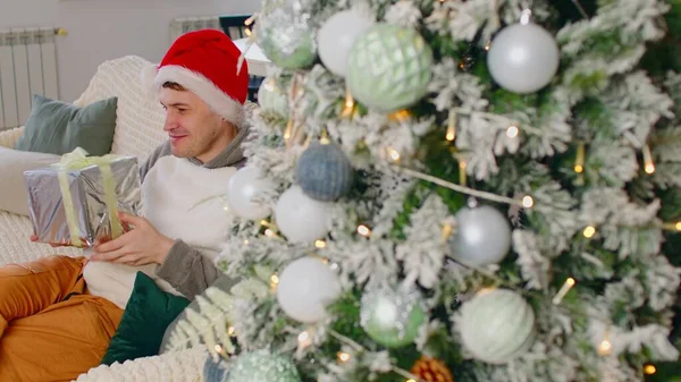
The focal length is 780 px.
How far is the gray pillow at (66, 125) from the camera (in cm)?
266.6
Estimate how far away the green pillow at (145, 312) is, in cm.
160.7
